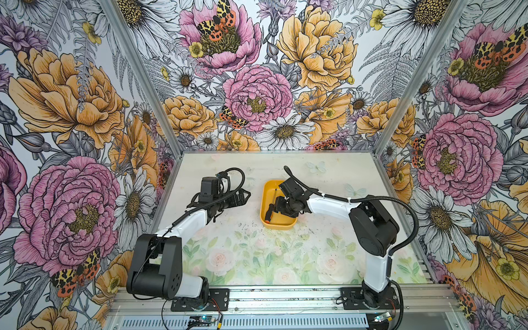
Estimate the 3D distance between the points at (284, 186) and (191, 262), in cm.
48.5
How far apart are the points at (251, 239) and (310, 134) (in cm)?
65.7
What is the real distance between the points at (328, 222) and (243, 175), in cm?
47.2
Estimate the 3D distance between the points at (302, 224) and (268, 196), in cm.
21.7
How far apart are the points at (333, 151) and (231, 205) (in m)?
0.765
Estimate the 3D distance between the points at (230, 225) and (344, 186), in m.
0.610
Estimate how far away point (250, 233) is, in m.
0.919
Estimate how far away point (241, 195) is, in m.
0.811
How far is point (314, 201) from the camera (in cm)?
66.9
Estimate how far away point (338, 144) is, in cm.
125.6
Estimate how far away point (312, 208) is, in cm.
68.2
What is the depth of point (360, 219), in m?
0.506
